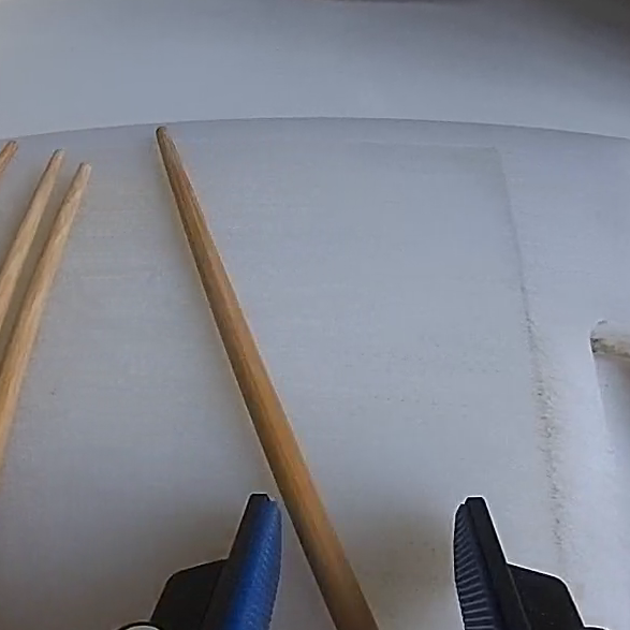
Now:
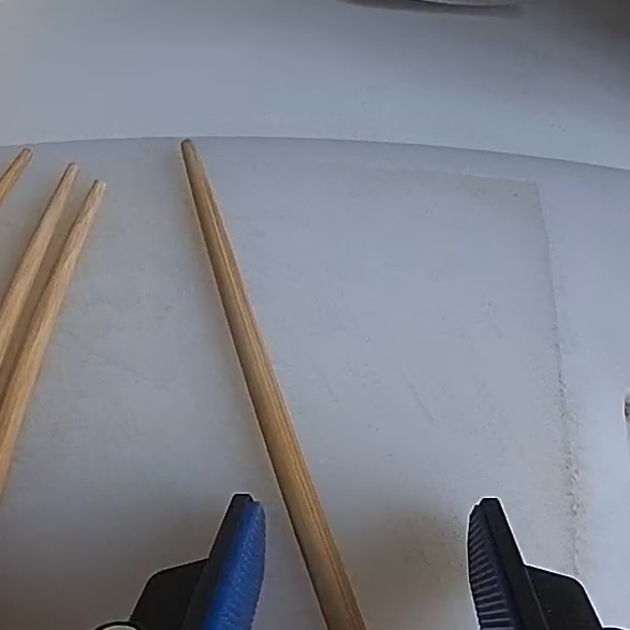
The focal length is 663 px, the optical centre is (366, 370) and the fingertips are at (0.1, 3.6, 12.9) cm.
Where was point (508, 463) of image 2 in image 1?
[481, 395]
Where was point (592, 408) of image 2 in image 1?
[560, 343]
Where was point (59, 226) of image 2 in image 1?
[48, 208]
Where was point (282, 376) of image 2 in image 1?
[257, 332]
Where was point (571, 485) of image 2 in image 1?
[544, 410]
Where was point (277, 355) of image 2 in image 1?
[251, 315]
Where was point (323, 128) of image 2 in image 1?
[291, 112]
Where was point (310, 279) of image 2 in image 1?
[283, 244]
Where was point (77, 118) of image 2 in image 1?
[58, 113]
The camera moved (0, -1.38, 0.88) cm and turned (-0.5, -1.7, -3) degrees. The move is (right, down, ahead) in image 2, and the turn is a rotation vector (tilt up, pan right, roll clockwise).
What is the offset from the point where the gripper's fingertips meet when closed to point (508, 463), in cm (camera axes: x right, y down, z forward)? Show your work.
Match in image 1: (481, 395)
Lens distortion: small
Corrected for the turn = (481, 395) rotated by (0.5, 1.7, 3) degrees = (500, 396)
Disparity in y = 396 - 463 = -67 px
Pixels from centre = 396 - 370 = 26 px
Depth = (focal length · move down - pixels from centre · move ahead) / disparity = (663 · (-1.38) - 26 · 0.88) / (-67) = (-914.94 - 22.88) / (-67) = -937.82 / (-67) = 14.0 cm
Right of the camera = (x - centre x) · depth / focal length = (508 - 366) · 14.0 / 663 = 3.0 cm
Down from the camera = (y - centre y) · depth / focal length = (463 - 370) · 14.0 / 663 = 2.0 cm
From the fingertips = (right, down, depth) - fingertips = (3.0, 2.0, 14.0) - (0.1, 3.6, 12.9) = (2.9, -1.6, 1.1) cm
Between the fingers? maybe
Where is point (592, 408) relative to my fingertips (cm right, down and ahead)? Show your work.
Match in image 1: (560, 343)
Lens distortion: small
Corrected for the turn = (560, 343) rotated by (0.5, 1.7, 3) degrees = (583, 348)
Disparity in y = 348 - 408 = -60 px
Pixels from centre = 348 - 370 = -22 px
Depth = (focal length · move down - pixels from centre · move ahead) / disparity = (663 · (-1.38) - (-22) · 0.88) / (-60) = (-914.94 - (-19.36)) / (-60) = -895.58 / (-60) = 14.9 cm
Right of the camera ≈ 5.3 cm
Down from the camera ≈ 0.9 cm
From the fingertips = (right, down, depth) - fingertips = (5.3, 0.9, 14.9) - (0.1, 3.6, 12.9) = (5.2, -2.7, 2.0) cm
Between the fingers? no
